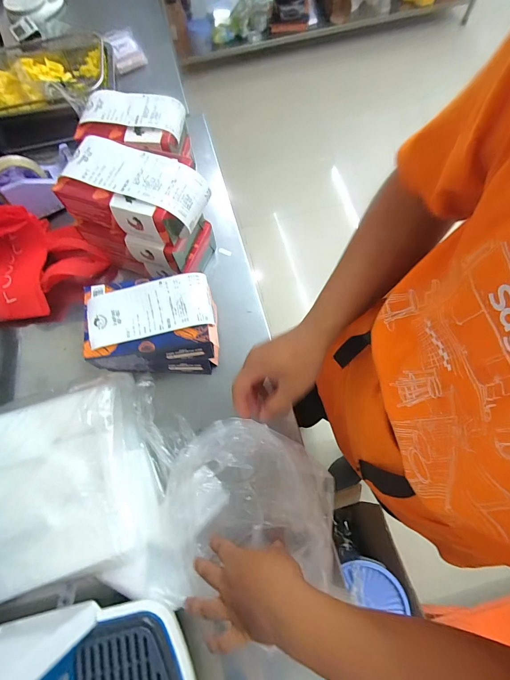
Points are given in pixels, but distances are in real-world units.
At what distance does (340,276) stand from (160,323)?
25.2 cm

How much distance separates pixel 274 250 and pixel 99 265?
126.9 cm

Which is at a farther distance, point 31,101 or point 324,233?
point 324,233

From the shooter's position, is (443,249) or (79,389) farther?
(79,389)

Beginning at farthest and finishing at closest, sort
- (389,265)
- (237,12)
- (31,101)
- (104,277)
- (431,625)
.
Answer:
(237,12), (31,101), (104,277), (389,265), (431,625)

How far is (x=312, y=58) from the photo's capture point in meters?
2.088

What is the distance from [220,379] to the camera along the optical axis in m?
0.585

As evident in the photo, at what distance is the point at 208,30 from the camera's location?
2.088 metres

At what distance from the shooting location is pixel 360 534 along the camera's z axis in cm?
113.8

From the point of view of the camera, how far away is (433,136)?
30.9 cm

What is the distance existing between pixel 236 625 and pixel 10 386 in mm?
513

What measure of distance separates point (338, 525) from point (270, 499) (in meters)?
0.870

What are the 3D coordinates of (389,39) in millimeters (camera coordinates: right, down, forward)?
(873, -1950, 2096)

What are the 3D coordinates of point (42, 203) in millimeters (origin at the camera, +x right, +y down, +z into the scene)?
(-426, -273, 646)

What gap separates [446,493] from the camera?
281 millimetres

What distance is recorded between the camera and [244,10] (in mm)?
2047

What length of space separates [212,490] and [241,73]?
2.508 meters

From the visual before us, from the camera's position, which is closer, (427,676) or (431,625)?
(427,676)

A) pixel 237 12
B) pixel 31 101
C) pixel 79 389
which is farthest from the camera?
pixel 237 12

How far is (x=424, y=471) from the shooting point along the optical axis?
0.960 feet

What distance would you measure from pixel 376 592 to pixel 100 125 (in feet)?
4.176

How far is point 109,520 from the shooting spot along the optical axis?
449 mm

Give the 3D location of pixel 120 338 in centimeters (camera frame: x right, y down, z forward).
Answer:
(-18.8, -0.2, 45.1)
